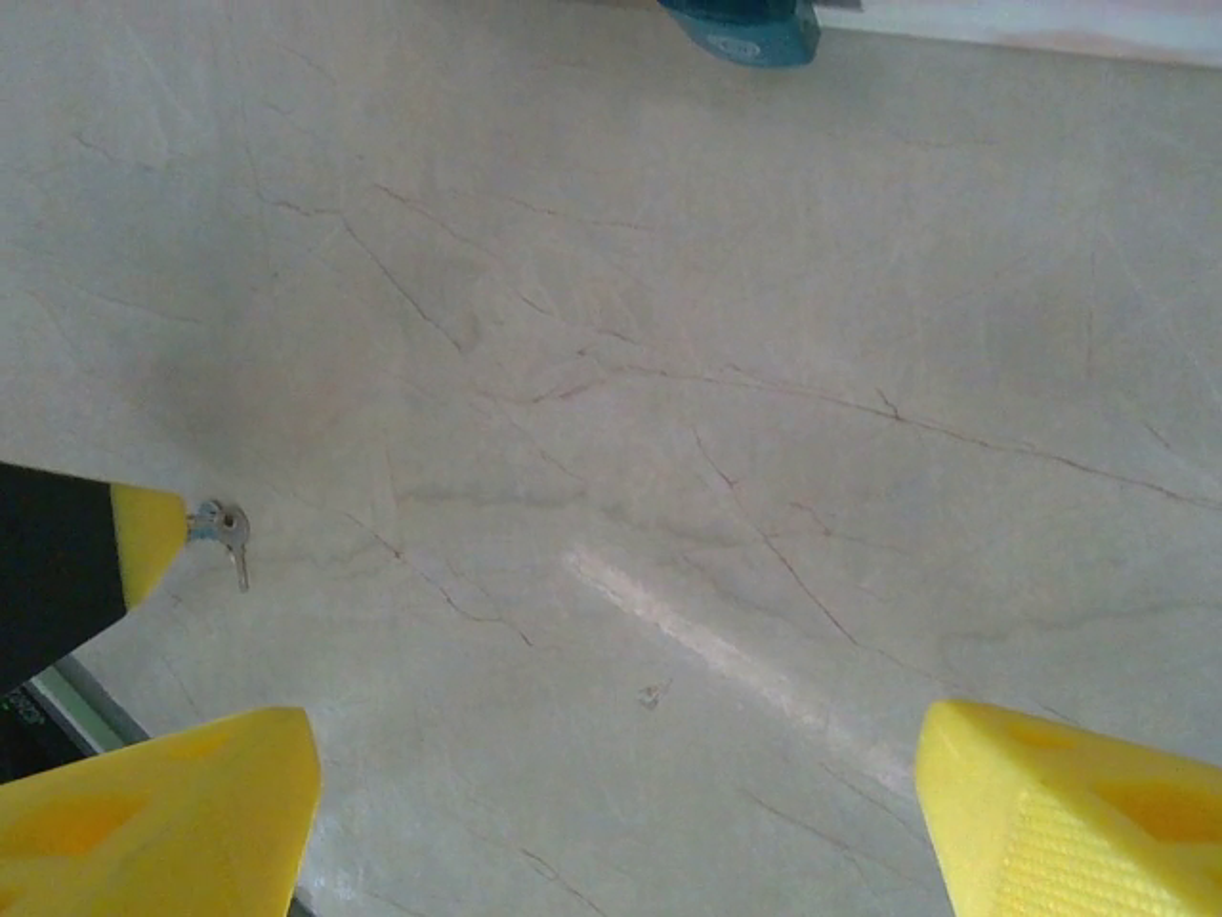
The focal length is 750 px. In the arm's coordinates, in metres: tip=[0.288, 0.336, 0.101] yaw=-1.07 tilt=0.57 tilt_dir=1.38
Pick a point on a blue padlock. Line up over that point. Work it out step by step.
Blue padlock: at (757, 33)
Spot straight below the gripper: (785, 575)
Gap right in the image ≈ 0.005 m, ignoring height (the point only appears left of the landing spot because of the viewpoint)
Gap up in the image ≈ 0.102 m
Image right, in the arm's axes = (cos(yaw), sin(yaw)) = (cos(-1.07), sin(-1.07)) = (0.480, -0.877)
Image up, in the arm's axes = (-sin(yaw), cos(yaw)) = (0.877, 0.480)
Move = gap right × image right + gap up × image up = 0.005 × (0.480, -0.877) + 0.102 × (0.877, 0.480) = (0.092, 0.045) m
New position = tip + move = (0.288, 0.336) + (0.092, 0.045) = (0.380, 0.381) m
Distance to move = √(0.092² + 0.045²) = 0.102 m
Lined up to begin with (within 0.02 m)? 0.102 ≥ 0.02, so no
